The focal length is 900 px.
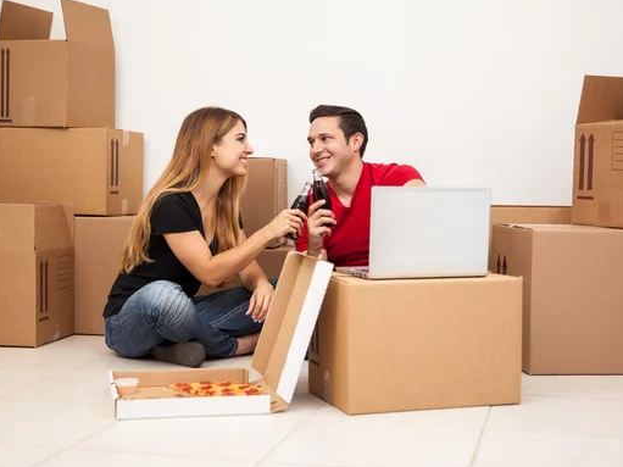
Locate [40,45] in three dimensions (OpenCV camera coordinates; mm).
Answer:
(-983, -682, 3287)

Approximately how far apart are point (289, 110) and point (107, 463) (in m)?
2.08

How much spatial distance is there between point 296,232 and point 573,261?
32.5 inches

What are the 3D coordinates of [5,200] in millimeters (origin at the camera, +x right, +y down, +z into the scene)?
(-1133, -122, 3350)

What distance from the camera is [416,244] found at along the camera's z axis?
218cm

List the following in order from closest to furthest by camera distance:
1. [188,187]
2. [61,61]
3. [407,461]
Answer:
1. [407,461]
2. [188,187]
3. [61,61]

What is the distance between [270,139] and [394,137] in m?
0.50

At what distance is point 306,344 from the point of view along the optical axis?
212 cm

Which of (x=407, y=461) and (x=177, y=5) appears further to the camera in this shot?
(x=177, y=5)

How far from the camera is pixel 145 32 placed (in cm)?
370

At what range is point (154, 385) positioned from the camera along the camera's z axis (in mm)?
2304

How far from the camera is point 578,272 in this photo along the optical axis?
2631 mm

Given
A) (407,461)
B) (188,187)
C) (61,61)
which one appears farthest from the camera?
(61,61)

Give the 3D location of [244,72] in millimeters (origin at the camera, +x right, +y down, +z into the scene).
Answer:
(-268, -644, 3613)

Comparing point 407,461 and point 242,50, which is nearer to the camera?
point 407,461

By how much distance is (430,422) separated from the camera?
2072 mm

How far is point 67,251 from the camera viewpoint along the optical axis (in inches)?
126

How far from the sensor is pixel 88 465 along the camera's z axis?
68.0 inches

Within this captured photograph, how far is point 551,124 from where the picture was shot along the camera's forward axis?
338cm

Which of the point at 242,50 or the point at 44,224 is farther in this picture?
the point at 242,50

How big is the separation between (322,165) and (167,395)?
0.97m

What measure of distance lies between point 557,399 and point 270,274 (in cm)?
121

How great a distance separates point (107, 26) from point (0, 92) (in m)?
0.49
